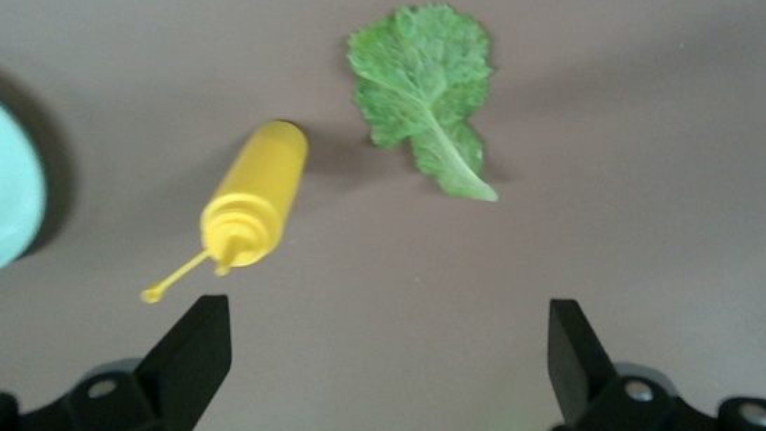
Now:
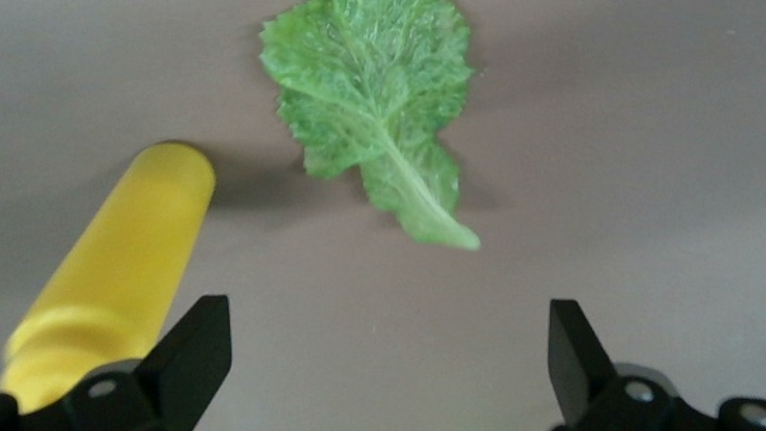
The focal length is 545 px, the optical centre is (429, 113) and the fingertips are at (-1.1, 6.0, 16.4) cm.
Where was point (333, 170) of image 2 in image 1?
[392, 140]
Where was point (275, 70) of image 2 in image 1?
[356, 66]
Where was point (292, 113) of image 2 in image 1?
[364, 100]
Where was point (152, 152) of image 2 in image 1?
[265, 128]
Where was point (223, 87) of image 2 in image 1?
[318, 81]
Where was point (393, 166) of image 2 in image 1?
[435, 137]
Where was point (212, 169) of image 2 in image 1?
[306, 141]
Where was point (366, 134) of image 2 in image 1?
[416, 114]
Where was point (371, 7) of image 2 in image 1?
[421, 25]
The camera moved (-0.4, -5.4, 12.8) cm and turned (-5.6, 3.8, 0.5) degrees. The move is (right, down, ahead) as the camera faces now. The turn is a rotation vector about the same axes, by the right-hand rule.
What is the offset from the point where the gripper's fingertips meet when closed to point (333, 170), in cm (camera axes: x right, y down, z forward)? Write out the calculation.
In image 1: (392, 140)
Lens distortion: small
With the camera's turn undone = (392, 140) rotated by (5.6, -3.8, -0.5) degrees = (355, 87)
Shift in y = 87 - 170 = -83 px
Pixels from centre = 87 - 113 = -26 px
Depth = (focal length * move down - pixels from centre * move ahead) / shift = (545 * (-5.4) - (-26) * 12.8) / (-83) = (-2943 - (-332.8)) / (-83) = -2610.2 / (-83) = 31.4 cm
Right of the camera = (x - centre x) * depth / focal length = (333 - 429) * 31.4 / 545 = -5.5 cm
Down from the camera = (y - centre y) * depth / focal length = (170 - 113) * 31.4 / 545 = 3.3 cm
From the fingertips = (right, down, depth) - fingertips = (-5.5, 3.3, 31.4) - (-1.1, 6.0, 16.4) = (-4.4, -2.7, 15.0) cm
Between the fingers? no
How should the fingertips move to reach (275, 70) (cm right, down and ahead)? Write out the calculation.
In image 1: (356, 66)
Lens distortion: small
With the camera's turn undone = (356, 66) rotated by (5.6, -3.8, -0.5) degrees = (317, 12)
Shift in y = 12 - 70 = -58 px
Pixels from centre = 12 - 113 = -101 px
Depth = (focal length * move down - pixels from centre * move ahead) / shift = (545 * (-5.4) - (-101) * 12.8) / (-58) = (-2943 - (-1292.8)) / (-58) = -1650.2 / (-58) = 28.5 cm
Right of the camera = (x - centre x) * depth / focal length = (275 - 429) * 28.5 / 545 = -8.1 cm
Down from the camera = (y - centre y) * depth / focal length = (70 - 113) * 28.5 / 545 = -2.2 cm
From the fingertips = (right, down, depth) - fingertips = (-8.1, -2.2, 28.5) - (-1.1, 6.0, 16.4) = (-7.0, -8.2, 12.1) cm
Between the fingers? no
